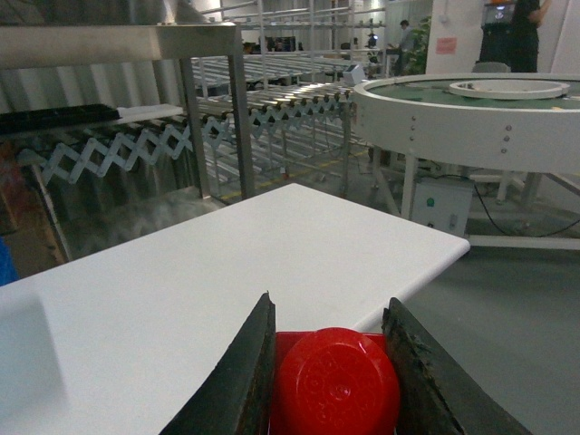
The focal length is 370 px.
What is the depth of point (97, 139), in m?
1.538
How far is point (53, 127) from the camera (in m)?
1.548
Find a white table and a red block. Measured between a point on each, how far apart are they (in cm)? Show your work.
White table: at (227, 263), depth ≈ 65.1 cm
Red block: at (334, 385), depth ≈ 7.3 cm
Difference in the image plane ≈ 13.2 cm
Depth difference = 65.1 − 7.3 = 57.8 cm
Straight-line distance = √(difference in the image plane² + depth difference²) = √(13.2² + 57.8²) = 59.3 cm
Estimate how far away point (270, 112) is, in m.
2.093
